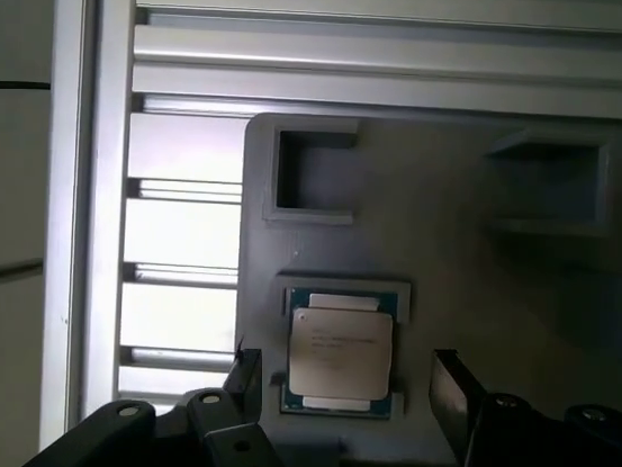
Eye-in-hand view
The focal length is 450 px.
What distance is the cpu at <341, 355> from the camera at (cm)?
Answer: 18.6 cm
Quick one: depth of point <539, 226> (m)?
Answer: 0.159 m
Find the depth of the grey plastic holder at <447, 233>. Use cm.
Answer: 19.7 cm
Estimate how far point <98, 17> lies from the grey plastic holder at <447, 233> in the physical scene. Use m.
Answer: 0.189 m
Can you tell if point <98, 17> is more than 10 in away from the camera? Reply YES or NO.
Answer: NO
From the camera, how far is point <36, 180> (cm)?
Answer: 103.4 cm
